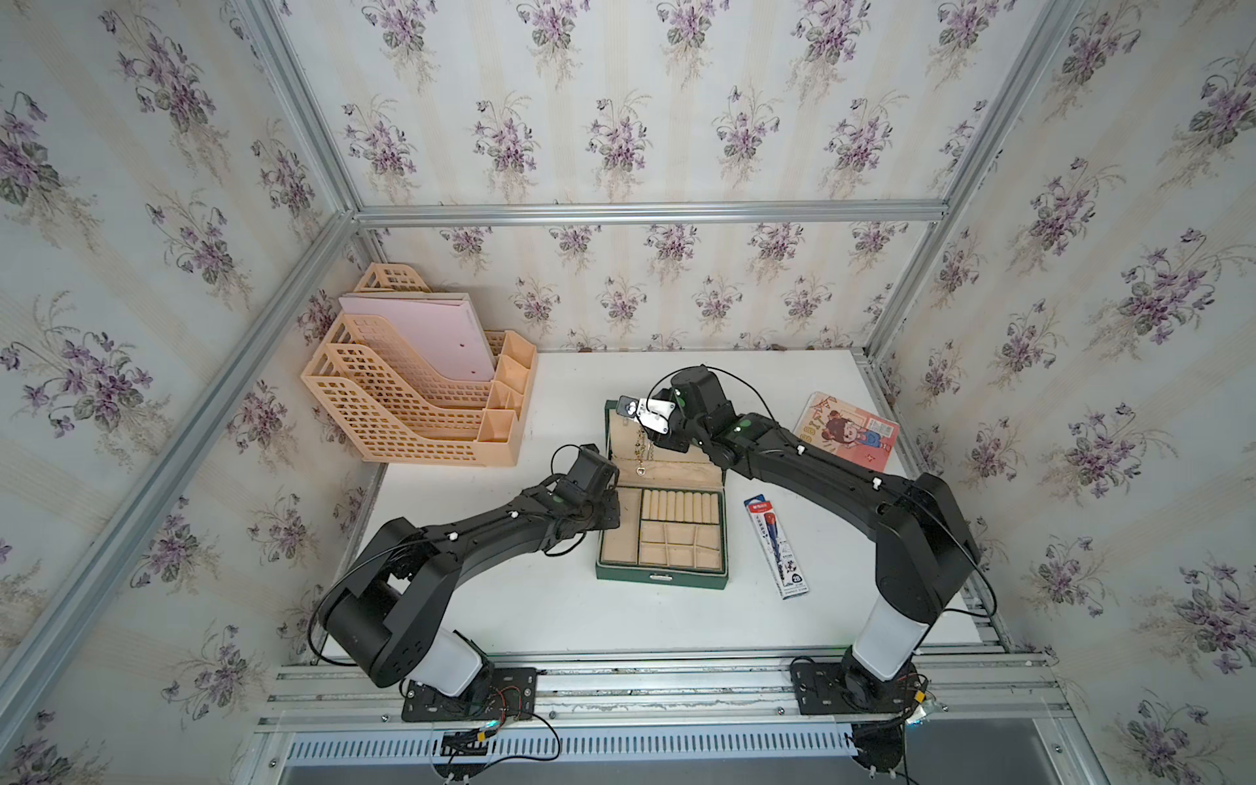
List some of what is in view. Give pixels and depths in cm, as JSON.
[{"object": "peach plastic file organizer", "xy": [370, 383], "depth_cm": 95.3}, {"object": "boxed pen pack", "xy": [790, 581], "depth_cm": 85.0}, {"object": "pink folder in organizer", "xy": [451, 343], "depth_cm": 97.0}]
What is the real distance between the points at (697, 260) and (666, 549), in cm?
63.6
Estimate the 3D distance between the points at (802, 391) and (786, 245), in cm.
33.6
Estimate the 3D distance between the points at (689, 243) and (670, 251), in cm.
4.5
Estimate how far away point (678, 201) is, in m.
0.987
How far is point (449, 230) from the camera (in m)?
1.022
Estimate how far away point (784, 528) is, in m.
0.920
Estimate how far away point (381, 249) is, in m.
1.025
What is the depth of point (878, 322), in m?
1.210
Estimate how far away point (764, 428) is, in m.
0.634
